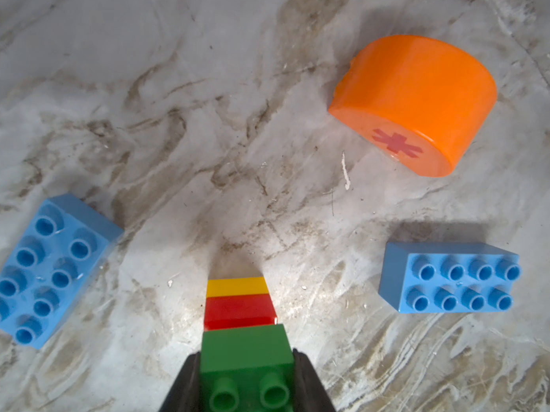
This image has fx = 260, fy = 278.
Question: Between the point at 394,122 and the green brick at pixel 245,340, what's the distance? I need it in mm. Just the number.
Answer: 98

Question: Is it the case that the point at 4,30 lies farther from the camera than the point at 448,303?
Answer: no

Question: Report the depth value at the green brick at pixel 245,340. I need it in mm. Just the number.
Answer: 94

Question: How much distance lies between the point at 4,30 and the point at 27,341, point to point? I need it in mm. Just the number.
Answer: 130

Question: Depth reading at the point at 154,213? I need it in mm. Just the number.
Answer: 132

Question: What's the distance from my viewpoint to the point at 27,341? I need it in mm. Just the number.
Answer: 109

